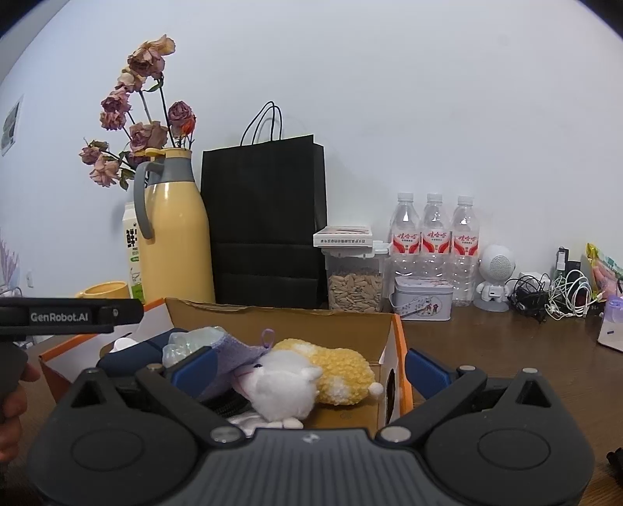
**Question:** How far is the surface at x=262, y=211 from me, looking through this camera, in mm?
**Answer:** approx. 536 mm

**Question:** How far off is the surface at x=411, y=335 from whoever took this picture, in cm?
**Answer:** approx. 43.3 cm

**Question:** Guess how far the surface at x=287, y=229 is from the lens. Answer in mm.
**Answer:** approx. 526 mm

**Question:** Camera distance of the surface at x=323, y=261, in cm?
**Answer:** approx. 54.1 cm

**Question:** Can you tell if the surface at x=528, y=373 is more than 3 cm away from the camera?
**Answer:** yes

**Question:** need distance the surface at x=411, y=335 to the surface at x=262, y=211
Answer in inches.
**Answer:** approx. 13.7 in

